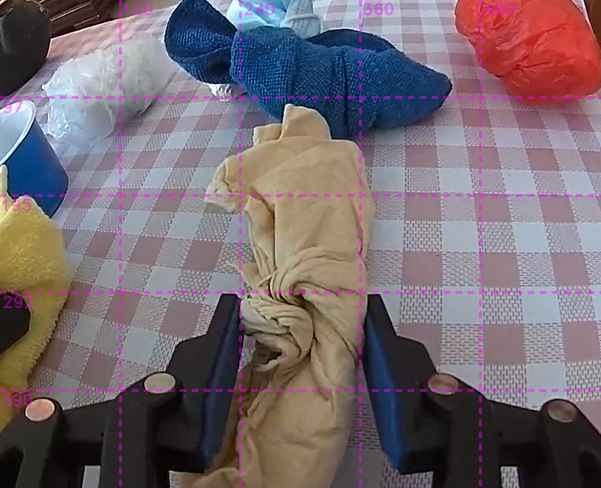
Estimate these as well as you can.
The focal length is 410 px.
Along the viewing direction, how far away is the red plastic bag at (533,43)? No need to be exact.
6 in
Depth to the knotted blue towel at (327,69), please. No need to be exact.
6 in
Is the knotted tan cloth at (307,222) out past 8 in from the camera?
nope
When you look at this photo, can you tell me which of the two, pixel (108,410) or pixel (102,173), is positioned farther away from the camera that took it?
pixel (102,173)
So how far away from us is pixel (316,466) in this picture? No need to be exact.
3 in
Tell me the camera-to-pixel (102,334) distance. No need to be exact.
6 in
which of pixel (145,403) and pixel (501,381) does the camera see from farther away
pixel (501,381)
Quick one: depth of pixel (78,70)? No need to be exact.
8 in
